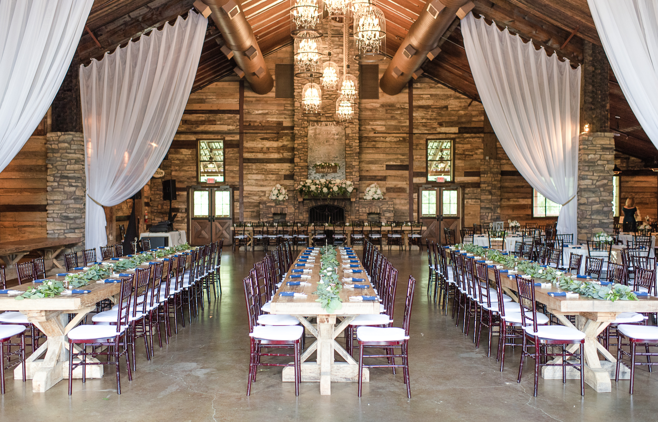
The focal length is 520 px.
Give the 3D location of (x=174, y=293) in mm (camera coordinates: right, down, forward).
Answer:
(-1890, 1014, 6355)

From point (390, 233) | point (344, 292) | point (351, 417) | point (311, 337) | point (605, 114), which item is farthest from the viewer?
point (390, 233)

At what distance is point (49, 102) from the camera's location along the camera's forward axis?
500cm

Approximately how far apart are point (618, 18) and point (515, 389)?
3343 mm

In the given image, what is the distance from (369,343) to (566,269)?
5.02 metres

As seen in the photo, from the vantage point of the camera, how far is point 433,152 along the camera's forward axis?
59.9 feet

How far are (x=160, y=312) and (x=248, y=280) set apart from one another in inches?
101

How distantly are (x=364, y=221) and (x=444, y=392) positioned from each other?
13352 millimetres

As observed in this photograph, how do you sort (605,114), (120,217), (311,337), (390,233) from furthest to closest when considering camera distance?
(390,233) > (120,217) > (605,114) > (311,337)

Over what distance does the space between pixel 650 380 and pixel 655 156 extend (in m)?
16.4

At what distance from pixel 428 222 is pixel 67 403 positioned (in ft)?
50.3

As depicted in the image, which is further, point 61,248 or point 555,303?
point 61,248

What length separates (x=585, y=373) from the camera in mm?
4473

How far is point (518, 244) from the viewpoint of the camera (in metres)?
11.3

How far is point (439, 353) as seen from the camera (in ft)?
17.5

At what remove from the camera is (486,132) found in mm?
17969

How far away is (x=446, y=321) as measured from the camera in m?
6.78

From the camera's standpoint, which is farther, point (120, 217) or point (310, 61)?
point (120, 217)

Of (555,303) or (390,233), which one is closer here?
(555,303)

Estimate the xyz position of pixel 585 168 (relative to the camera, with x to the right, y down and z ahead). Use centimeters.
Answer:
(508, -85, 1028)

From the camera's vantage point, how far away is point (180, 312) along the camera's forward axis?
24.2 ft

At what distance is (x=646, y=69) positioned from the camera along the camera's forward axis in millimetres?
4387

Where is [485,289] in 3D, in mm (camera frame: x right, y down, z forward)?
(1850, 927, 6152)
